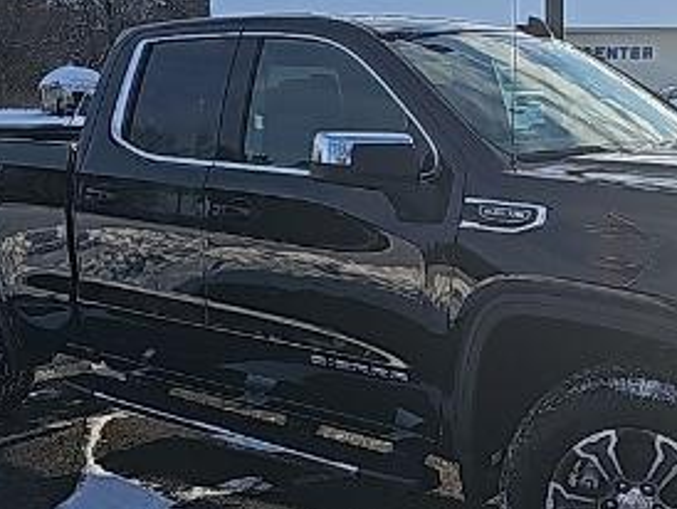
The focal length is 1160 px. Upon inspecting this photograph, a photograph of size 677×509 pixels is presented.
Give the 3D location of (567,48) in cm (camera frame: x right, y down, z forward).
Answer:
(104, -95, 526)

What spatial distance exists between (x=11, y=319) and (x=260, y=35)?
208cm

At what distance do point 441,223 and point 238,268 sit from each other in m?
1.01

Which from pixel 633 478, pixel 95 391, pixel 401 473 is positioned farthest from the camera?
pixel 95 391

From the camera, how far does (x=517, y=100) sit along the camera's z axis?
13.9 feet

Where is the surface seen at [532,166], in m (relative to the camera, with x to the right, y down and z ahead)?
(0.64, -0.29, 3.79)

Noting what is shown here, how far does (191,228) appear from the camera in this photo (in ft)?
15.5

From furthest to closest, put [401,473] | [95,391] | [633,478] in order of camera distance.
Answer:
1. [95,391]
2. [401,473]
3. [633,478]

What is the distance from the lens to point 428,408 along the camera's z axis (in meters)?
3.93

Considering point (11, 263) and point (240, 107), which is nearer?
point (240, 107)

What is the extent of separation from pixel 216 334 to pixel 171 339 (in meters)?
0.31

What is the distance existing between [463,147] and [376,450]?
1.11 meters

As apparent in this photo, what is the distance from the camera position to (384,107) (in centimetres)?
414

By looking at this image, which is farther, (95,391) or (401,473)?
(95,391)

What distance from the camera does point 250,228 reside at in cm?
446

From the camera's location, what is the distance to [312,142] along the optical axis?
4388mm

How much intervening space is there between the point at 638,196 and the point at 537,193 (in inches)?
13.5

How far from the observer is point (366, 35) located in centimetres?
431

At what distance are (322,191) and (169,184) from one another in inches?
34.7

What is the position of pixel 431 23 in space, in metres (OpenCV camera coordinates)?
(0.38, -0.93, 4.72)

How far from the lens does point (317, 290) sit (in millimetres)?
4217

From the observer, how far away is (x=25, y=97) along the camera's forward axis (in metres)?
52.5

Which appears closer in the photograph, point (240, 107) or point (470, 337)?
point (470, 337)
